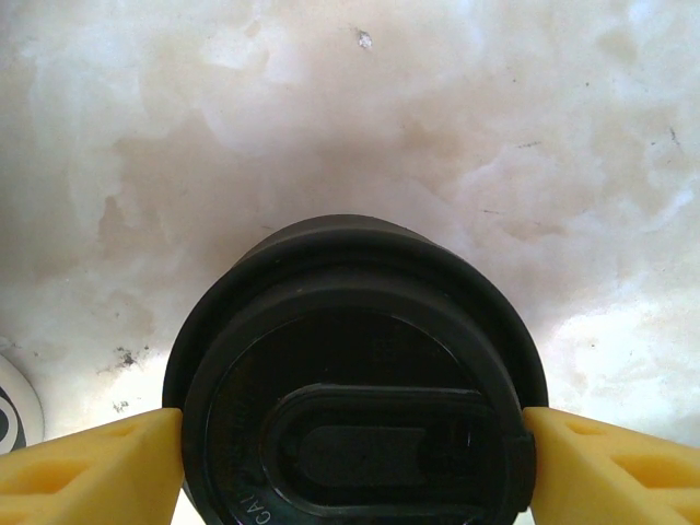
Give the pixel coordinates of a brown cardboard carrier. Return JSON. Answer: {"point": null}
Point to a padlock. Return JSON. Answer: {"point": null}
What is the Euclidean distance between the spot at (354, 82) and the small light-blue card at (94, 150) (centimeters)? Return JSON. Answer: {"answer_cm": null}
